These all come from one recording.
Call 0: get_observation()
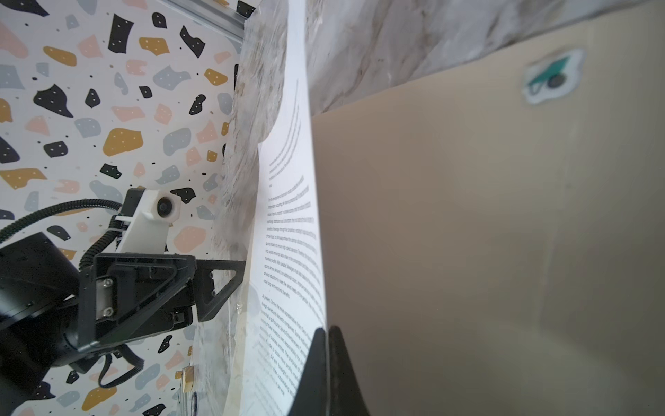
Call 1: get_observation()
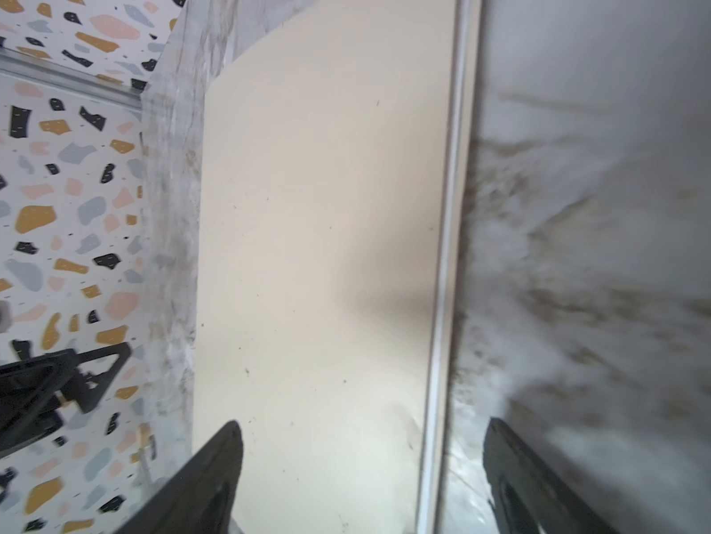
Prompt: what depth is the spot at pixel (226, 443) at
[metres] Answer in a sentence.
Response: From the lens, the spot at pixel (226, 443) is about 0.085 m away.

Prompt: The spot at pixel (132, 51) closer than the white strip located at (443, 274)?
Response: No.

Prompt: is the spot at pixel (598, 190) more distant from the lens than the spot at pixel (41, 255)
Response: No.

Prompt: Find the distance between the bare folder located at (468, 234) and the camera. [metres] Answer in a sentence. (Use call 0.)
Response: The depth of the bare folder located at (468, 234) is 0.079 m.

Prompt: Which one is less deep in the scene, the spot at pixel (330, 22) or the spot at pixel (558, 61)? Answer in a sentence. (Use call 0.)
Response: Of the spot at pixel (330, 22) and the spot at pixel (558, 61), nearest the camera position is the spot at pixel (558, 61).

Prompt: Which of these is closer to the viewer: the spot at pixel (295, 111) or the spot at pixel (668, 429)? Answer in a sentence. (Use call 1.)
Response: Measured from the camera, the closer of the spot at pixel (295, 111) and the spot at pixel (668, 429) is the spot at pixel (668, 429).

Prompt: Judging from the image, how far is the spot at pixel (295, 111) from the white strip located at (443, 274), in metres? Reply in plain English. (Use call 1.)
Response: Straight-line distance, the spot at pixel (295, 111) to the white strip located at (443, 274): 0.120 m.

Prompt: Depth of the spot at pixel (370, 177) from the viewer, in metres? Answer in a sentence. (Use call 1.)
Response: In camera coordinates, the spot at pixel (370, 177) has a depth of 0.128 m.

